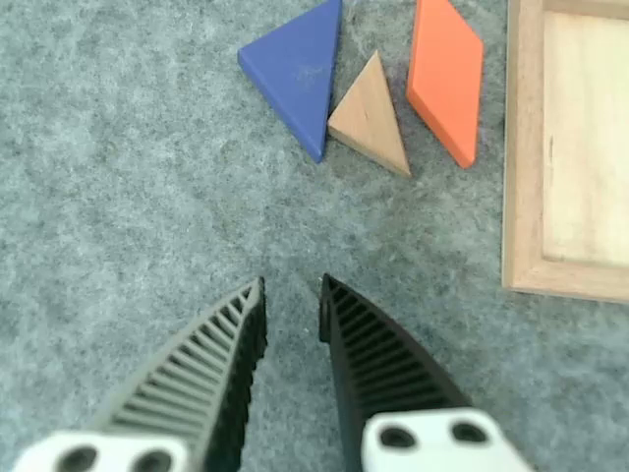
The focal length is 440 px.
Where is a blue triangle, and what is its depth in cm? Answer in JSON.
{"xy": [300, 69], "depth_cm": 15.8}
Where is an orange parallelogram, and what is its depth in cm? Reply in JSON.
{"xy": [445, 73], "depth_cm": 15.6}
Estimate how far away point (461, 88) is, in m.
0.16
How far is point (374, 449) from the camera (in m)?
0.07
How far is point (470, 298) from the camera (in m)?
0.15
